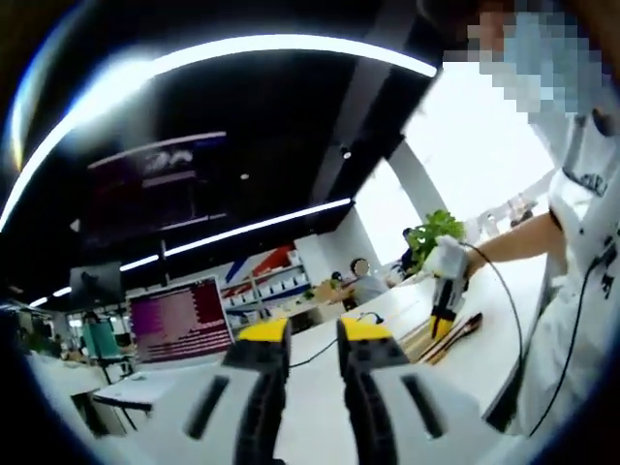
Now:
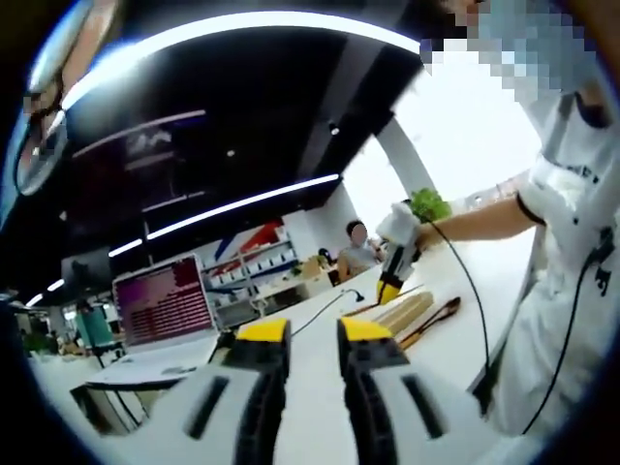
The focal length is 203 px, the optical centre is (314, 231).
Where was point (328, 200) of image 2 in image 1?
[340, 224]
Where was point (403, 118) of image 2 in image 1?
[413, 141]
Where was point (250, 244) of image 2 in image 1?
[262, 267]
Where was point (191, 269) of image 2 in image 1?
[211, 291]
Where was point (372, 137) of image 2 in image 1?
[383, 160]
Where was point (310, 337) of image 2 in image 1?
[330, 360]
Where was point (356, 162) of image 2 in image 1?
[368, 186]
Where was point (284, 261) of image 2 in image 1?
[296, 285]
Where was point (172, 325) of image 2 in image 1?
[189, 346]
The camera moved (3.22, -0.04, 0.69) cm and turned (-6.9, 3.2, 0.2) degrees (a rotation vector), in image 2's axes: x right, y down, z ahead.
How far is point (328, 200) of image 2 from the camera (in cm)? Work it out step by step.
Match in image 1: (340, 224)
Lens distortion: small
Without the rotation = (340, 224) rotated by (6.9, -3.2, -0.2) degrees = (329, 199)
Shift in x = 329 - 328 = 1 px, too small to triangulate
Depth by eye ≈ 514.9 cm
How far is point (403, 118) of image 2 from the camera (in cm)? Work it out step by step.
Match in image 1: (413, 141)
Lens distortion: too large to triangulate
Depth by eye ≈ 264.4 cm
